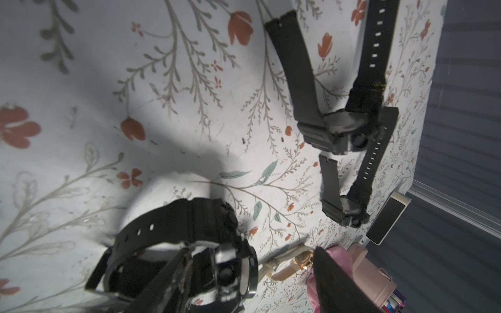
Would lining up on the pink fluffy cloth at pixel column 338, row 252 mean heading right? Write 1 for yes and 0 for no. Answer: 1
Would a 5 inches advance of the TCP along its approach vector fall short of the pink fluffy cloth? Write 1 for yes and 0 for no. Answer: 1
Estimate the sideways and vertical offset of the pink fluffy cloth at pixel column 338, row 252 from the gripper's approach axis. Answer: 7.4 inches right, 9.9 inches down
